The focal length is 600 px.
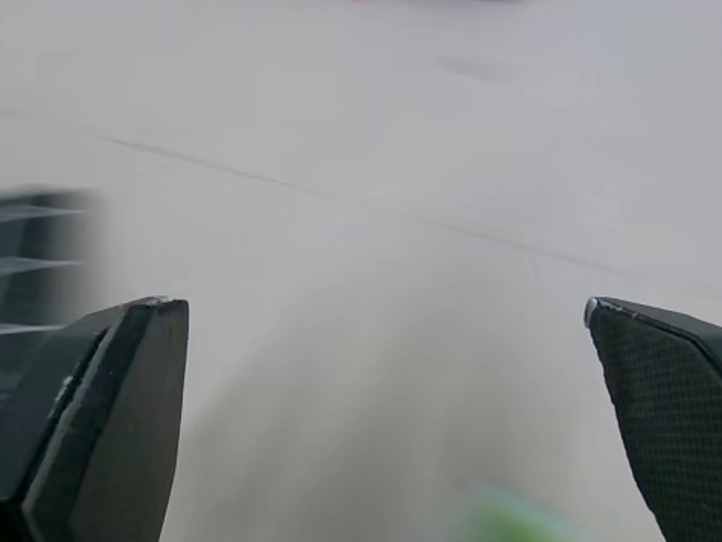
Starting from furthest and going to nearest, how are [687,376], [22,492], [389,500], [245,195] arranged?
1. [245,195]
2. [389,500]
3. [687,376]
4. [22,492]

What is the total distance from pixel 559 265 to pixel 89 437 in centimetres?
21.5

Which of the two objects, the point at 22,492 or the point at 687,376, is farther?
the point at 687,376

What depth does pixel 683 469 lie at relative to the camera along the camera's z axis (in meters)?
0.080

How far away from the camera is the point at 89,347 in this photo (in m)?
0.070

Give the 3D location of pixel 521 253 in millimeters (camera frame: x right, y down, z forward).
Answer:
(65, -7, 249)

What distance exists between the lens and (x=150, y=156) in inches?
11.11

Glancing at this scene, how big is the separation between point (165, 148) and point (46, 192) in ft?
0.199

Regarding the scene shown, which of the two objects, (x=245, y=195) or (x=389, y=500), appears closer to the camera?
(x=389, y=500)

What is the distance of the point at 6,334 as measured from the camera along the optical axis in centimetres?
18.7

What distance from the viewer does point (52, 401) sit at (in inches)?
2.40

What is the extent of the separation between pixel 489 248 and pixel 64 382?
0.678 ft

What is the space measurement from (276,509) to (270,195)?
0.147m

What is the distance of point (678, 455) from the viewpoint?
0.265 ft

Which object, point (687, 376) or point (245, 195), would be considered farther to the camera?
point (245, 195)

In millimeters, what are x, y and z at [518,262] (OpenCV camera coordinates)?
(63, -3, 244)

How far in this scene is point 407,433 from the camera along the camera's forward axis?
0.183 m

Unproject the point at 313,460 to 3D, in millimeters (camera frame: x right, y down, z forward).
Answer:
(-14, 55, 175)

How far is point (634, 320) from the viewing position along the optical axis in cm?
9.2

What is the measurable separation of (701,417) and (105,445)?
0.069m

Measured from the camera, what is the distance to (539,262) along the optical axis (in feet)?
0.805

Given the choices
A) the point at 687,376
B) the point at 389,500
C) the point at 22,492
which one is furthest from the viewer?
the point at 389,500
